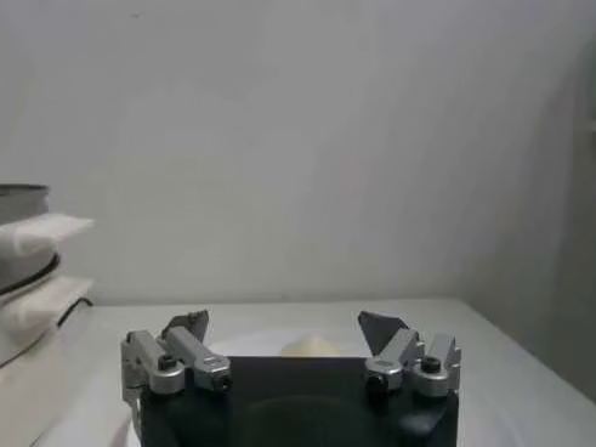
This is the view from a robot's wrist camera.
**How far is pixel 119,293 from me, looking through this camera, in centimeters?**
64.2 cm.

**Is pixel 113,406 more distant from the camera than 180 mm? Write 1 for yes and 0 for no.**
1

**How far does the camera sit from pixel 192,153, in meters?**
0.608 m.

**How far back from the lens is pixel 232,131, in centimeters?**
60.5 cm.

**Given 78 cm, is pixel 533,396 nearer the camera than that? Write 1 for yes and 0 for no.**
1

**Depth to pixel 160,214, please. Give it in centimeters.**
62.2 cm.

